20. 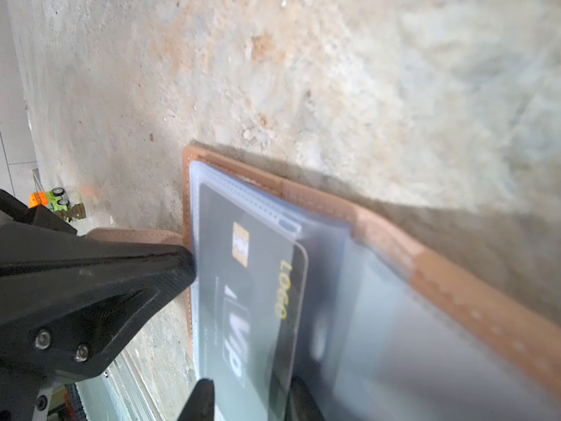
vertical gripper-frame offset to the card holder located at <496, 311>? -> 4.7 centimeters up
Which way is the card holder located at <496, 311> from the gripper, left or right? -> Right
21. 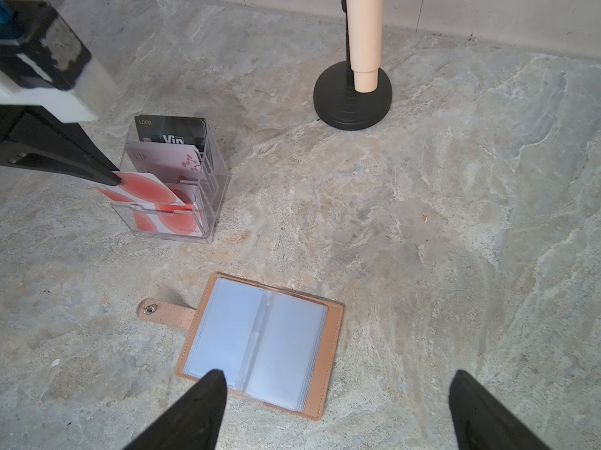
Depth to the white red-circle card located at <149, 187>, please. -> 26.1 centimeters
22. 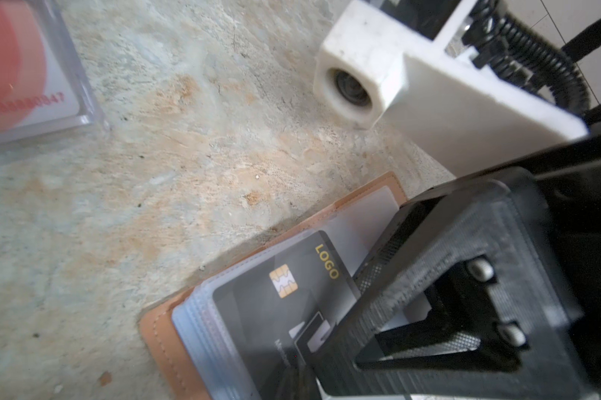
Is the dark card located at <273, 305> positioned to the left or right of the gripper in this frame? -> Left
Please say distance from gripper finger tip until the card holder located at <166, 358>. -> 4.8 centimeters
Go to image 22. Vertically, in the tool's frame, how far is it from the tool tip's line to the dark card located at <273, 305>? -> 1.8 centimeters up
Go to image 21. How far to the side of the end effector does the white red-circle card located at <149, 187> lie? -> 18.9 centimeters to the left
